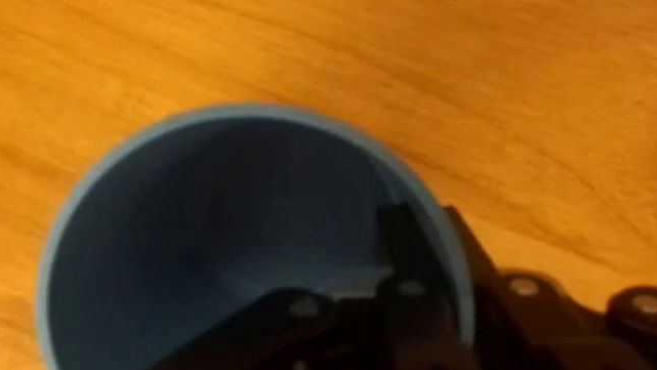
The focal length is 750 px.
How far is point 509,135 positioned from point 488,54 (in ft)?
0.076

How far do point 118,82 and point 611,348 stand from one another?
6.75 inches

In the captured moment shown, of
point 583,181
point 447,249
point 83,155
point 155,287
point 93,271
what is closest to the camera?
point 447,249

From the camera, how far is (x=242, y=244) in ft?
0.707

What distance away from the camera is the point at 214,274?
0.212 meters

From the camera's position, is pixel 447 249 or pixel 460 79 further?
pixel 460 79

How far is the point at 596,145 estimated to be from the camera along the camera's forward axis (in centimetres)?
20.6

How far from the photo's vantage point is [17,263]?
248mm

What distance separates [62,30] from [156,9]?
0.032 metres

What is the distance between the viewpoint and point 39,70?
23.5cm

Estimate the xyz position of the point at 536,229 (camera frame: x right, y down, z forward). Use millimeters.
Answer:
(58, 12, 213)

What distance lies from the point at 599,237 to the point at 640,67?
47 millimetres

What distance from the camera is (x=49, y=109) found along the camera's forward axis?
9.30 inches

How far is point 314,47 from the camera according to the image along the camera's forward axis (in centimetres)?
21.6

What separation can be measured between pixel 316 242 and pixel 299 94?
0.043 m

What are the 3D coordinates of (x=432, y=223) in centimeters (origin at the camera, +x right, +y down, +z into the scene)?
(1.9, 0.7, 14.1)

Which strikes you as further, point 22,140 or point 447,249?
point 22,140

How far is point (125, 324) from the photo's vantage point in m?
0.170

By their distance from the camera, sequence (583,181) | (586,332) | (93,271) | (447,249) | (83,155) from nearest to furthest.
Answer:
(586,332), (447,249), (93,271), (583,181), (83,155)

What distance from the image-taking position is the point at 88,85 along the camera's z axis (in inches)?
9.14

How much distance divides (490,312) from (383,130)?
97 mm

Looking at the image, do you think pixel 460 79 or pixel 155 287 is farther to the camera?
pixel 460 79

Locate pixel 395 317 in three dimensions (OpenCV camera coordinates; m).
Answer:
(0.010, 0.020, 0.117)
